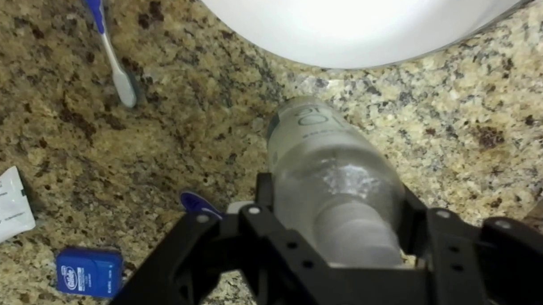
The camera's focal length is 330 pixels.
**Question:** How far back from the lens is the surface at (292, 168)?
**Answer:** 13.7 centimetres

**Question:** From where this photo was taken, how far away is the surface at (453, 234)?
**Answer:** 10.6 centimetres

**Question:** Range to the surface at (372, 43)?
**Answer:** 24.0 centimetres

